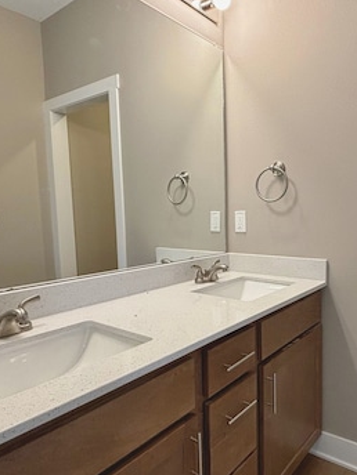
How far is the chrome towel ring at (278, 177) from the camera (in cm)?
170.8
